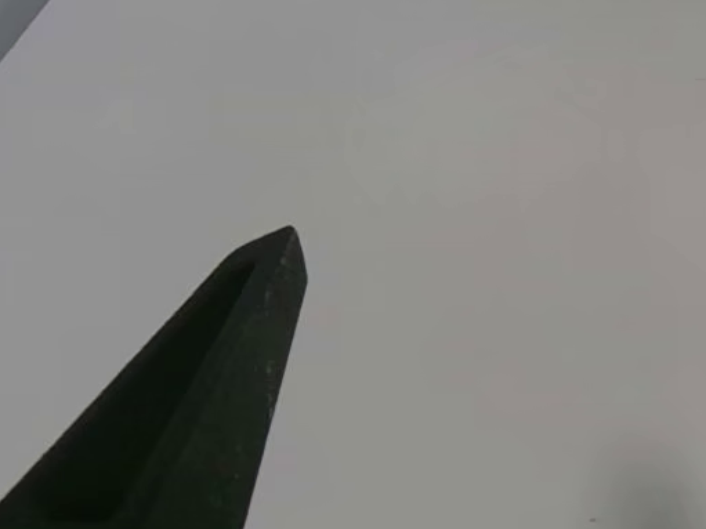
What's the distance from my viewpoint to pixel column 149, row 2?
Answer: 0.410 m
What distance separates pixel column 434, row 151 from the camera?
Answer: 0.292 m
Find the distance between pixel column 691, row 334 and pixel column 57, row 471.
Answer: 0.170 m
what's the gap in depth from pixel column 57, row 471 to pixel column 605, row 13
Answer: 0.250 m
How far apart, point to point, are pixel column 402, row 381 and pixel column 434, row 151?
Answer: 0.095 m
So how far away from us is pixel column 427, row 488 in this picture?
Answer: 0.202 m
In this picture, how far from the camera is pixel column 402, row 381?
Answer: 0.226 m
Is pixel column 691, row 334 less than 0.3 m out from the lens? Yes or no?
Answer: yes
